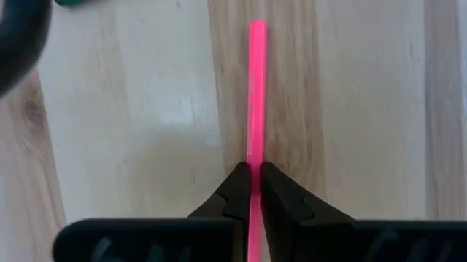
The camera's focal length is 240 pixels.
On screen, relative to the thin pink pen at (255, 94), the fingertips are lower.
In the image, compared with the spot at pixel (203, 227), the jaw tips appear higher.
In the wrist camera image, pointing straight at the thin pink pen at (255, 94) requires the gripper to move up.
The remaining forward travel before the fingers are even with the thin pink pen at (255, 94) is 0.6 cm.
